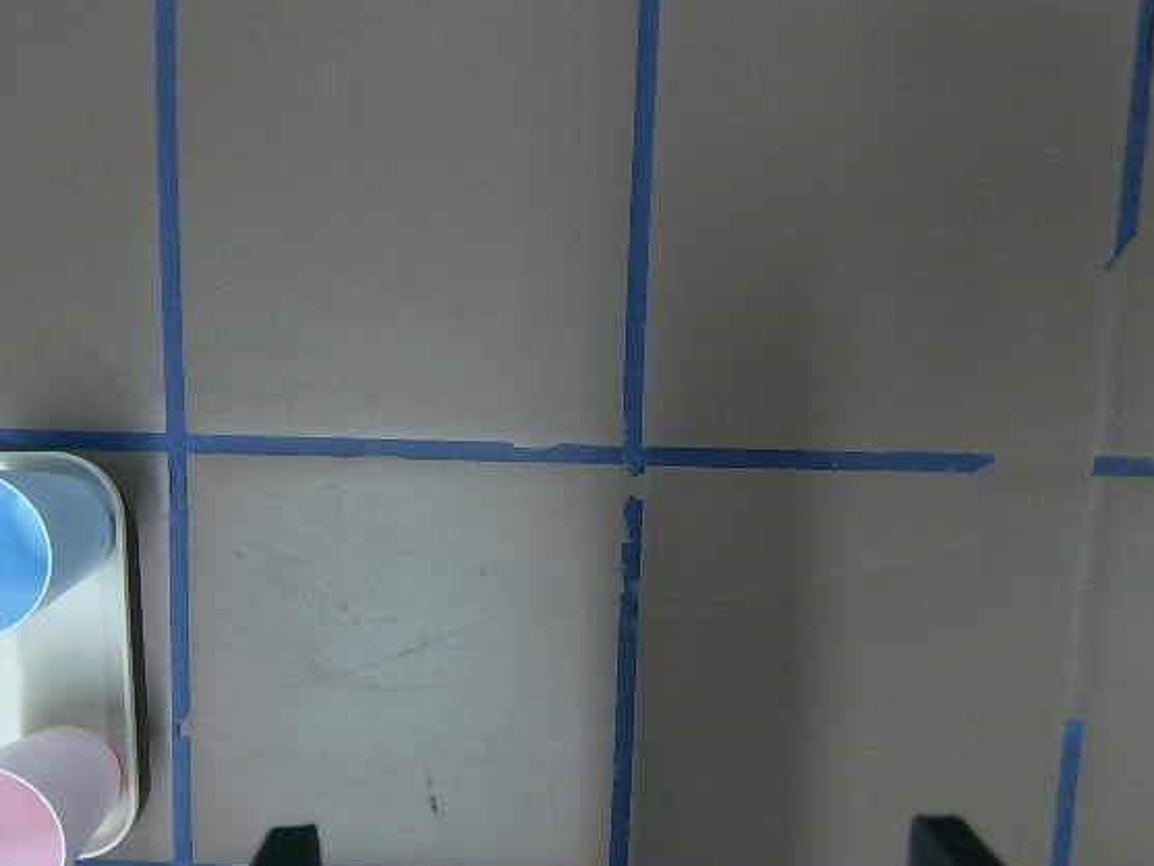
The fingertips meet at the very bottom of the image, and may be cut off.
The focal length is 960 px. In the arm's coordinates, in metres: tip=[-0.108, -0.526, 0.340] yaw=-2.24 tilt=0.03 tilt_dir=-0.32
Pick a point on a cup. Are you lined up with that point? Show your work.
Cup: at (3, 823)
Spot straight below the gripper: (573, 552)
Error right in the picture ≈ -0.287 m
Error up in the picture ≈ -0.125 m
Picture right, in the arm's axes = (cos(yaw), sin(yaw)) = (cos(-2.24), sin(-2.24)) = (-0.620, -0.784)
Picture up, in the arm's axes = (-sin(yaw), cos(yaw)) = (0.784, -0.620)
Move = error right × picture right + error up × picture up = -0.287 × (-0.620, -0.784) + (-0.125) × (0.784, -0.620) = (0.080, 0.303) m
Goal = tip + move = (-0.108, -0.526) + (0.080, 0.303) = (-0.028, -0.223) m
Distance to move = √(0.080² + 0.303²) = 0.313 m
Lined up (within 0.02 m)? 0.313 ≥ 0.02, so no
